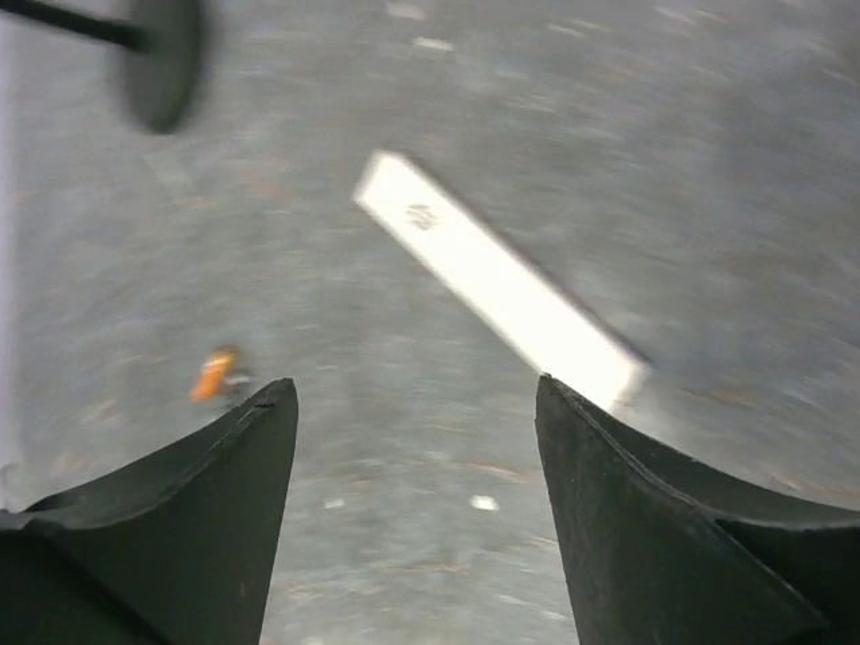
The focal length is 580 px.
the thin white strip near (x=476, y=265) horizontal offset from tool tip ... 25 mm to the right
distance from camera to the thin white strip near (x=476, y=265) ... 245 mm
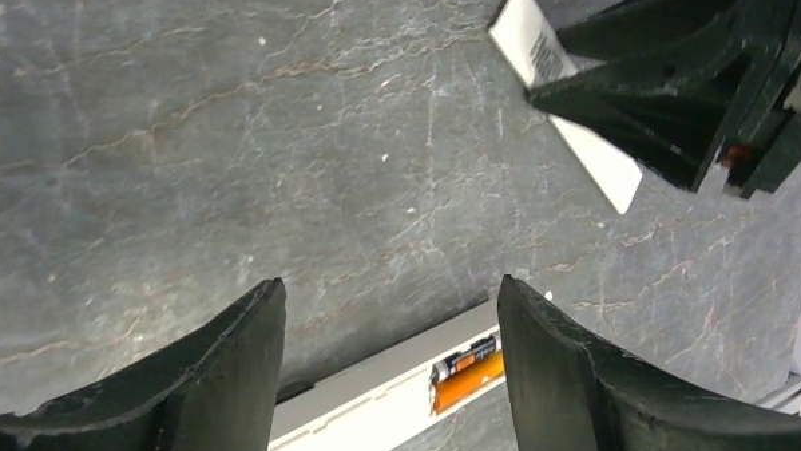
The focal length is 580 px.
the white strip near (x=523, y=34) horizontal offset from tool tip ... 57 mm to the right
distance from camera to the white strip near (x=523, y=34) ... 254 mm
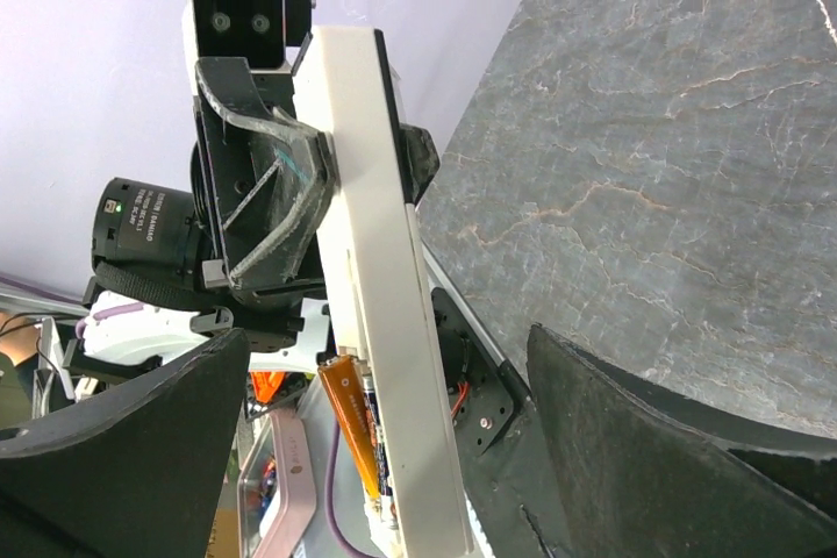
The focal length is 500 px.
the small orange cylindrical battery near (x=340, y=378) horizontal offset from tool tip ... 14 mm to the left
distance from camera to the small orange cylindrical battery near (x=340, y=378) ... 149 mm
